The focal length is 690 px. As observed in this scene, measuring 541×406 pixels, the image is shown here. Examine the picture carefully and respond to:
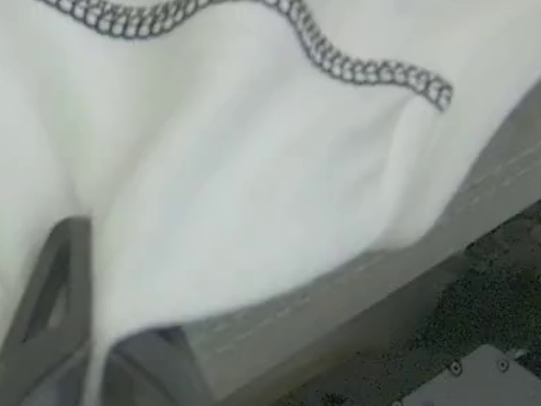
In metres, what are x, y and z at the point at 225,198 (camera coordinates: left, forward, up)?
(0.008, 0.128, 0.001)

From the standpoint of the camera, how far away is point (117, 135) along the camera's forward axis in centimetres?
13.0

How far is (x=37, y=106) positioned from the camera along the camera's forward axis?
0.414 feet

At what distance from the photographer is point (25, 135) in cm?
12.2

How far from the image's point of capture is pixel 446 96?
0.165 m

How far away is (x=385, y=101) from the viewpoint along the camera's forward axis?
0.518 feet

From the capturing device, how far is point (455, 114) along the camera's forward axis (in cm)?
16.6

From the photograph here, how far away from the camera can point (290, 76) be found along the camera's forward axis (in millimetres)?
145

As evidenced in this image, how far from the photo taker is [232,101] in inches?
5.25

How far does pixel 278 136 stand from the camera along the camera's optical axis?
0.457ft
